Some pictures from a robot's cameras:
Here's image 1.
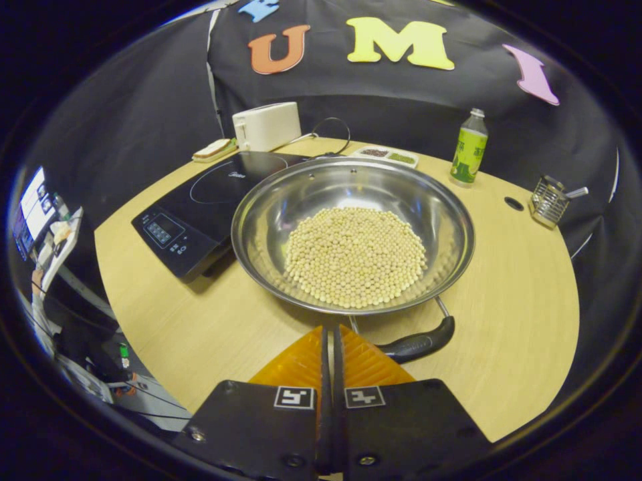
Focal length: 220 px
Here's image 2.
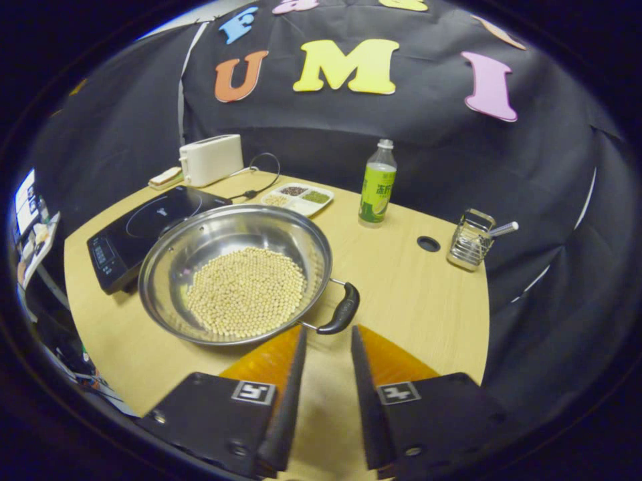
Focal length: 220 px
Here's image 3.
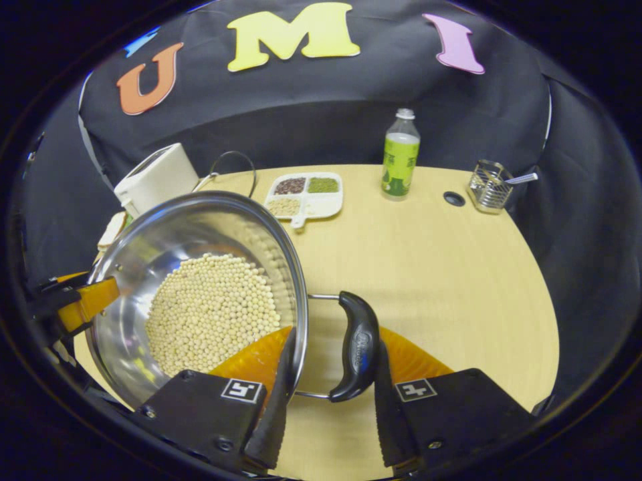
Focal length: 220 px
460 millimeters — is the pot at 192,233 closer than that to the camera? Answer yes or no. Yes.
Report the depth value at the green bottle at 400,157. About 340 millimeters.
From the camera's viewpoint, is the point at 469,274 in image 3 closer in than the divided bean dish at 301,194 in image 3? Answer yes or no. Yes.
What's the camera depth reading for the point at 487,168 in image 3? About 382 millimeters.
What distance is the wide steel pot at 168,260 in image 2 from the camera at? About 271 millimeters.
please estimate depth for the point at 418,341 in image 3 About 240 millimeters.
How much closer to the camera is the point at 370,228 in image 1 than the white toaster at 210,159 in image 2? 287 millimeters.
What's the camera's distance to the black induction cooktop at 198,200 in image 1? About 312 millimeters.
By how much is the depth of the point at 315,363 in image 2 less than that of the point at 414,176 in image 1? 55 millimeters.
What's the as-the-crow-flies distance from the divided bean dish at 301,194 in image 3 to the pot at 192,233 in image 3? About 254 millimeters.
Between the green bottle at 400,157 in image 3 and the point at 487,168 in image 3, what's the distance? About 273 millimeters.
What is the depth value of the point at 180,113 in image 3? About 412 millimeters.
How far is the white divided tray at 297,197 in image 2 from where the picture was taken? About 535 millimeters.
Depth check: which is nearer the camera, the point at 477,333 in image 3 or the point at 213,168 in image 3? The point at 477,333 in image 3.
